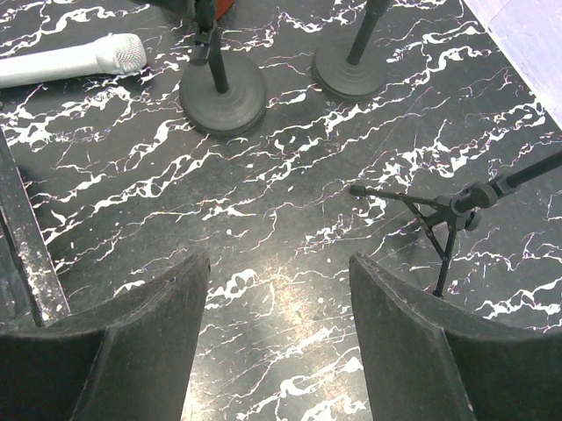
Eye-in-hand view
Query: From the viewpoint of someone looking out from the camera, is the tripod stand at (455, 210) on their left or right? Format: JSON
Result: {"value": "right"}
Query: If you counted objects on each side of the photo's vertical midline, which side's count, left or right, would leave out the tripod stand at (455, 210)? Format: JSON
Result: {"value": "left"}
